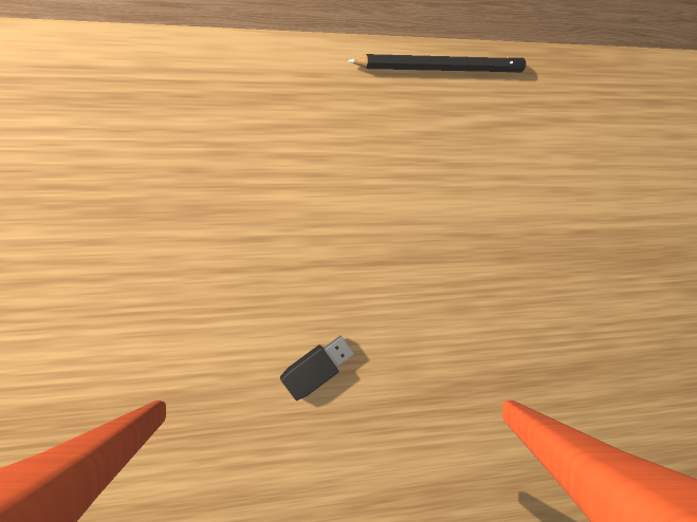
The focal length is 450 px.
Query: Give me the depth of the plug @ (315, 368).
Result: 233 millimeters
Query: what depth is the pencil @ (440, 62) at
Result: 242 millimeters
Query: i need the depth for the surface at (574, 250)
Result: 270 millimeters
Query: How far away from the viewer does the surface at (525, 0) sit?
Result: 1181 millimeters
Query: Quick one: depth of the surface at (59, 336)?
Result: 217 millimeters
Query: Which has the larger depth value, the surface at (621, 128) or the surface at (535, 26)?
Result: the surface at (535, 26)
Query: In this picture, how far from the camera is the surface at (200, 19)?
Result: 1028 millimeters
